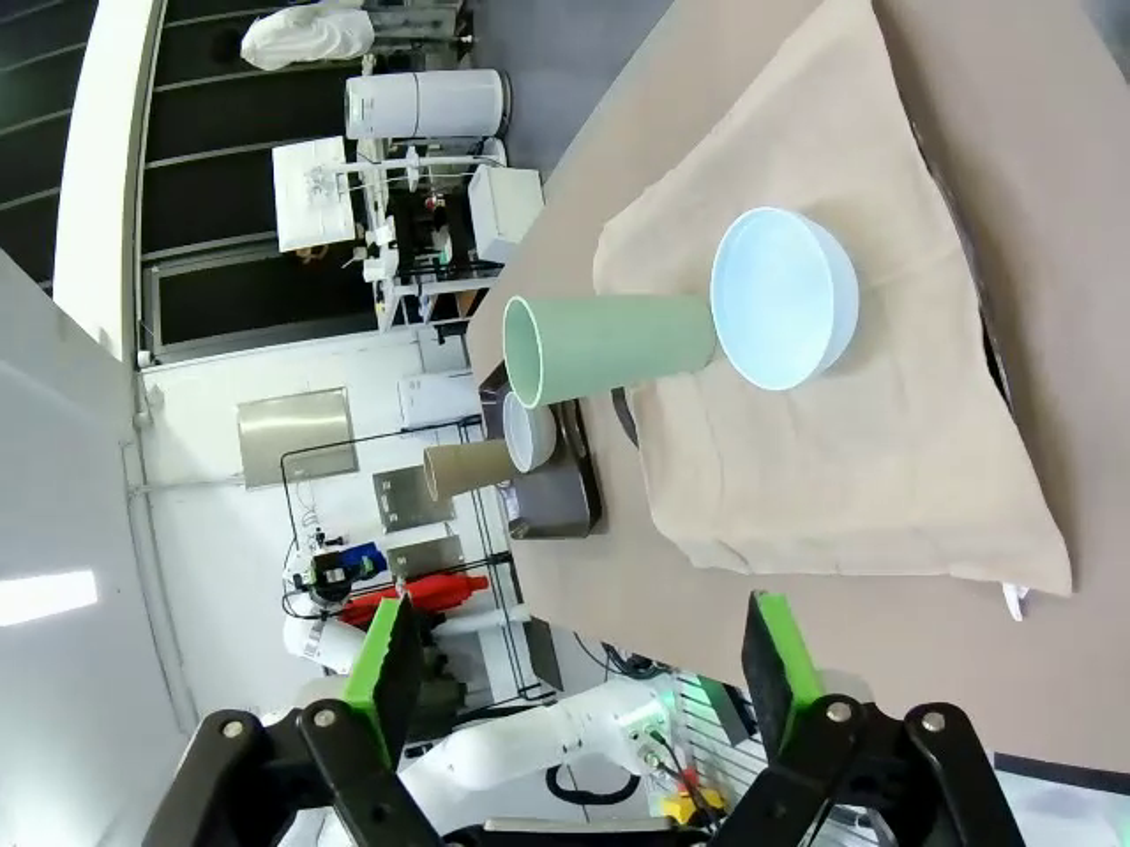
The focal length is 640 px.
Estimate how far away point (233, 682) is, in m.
3.976
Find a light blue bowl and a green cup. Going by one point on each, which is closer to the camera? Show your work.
Light blue bowl: at (783, 277), depth ≈ 36.7 cm
Green cup: at (571, 348), depth ≈ 44.9 cm
Comparison: 36.7 < 44.9
Answer: light blue bowl
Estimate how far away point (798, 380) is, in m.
0.359
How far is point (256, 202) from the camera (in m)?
4.719
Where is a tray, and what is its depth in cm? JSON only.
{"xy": [555, 498], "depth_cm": 94.0}
